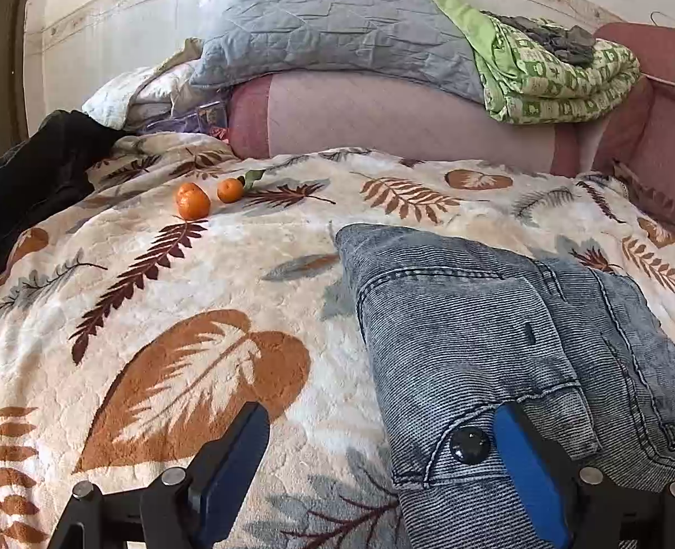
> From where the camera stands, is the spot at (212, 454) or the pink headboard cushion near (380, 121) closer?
spot at (212, 454)
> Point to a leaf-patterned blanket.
(156, 323)
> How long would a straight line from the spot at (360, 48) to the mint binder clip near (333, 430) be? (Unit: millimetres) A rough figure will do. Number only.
Can't see any mint binder clip
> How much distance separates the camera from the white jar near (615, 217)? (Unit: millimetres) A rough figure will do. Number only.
Not in view
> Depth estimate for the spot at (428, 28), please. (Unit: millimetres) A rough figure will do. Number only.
538
